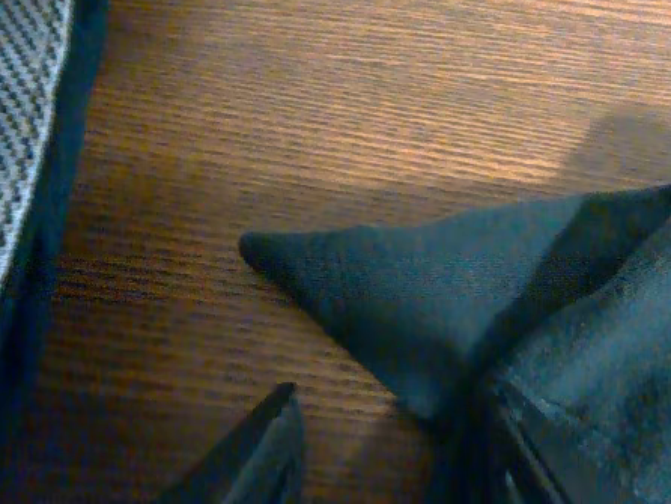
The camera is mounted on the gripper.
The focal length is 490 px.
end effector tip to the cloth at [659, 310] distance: 0.060 m.
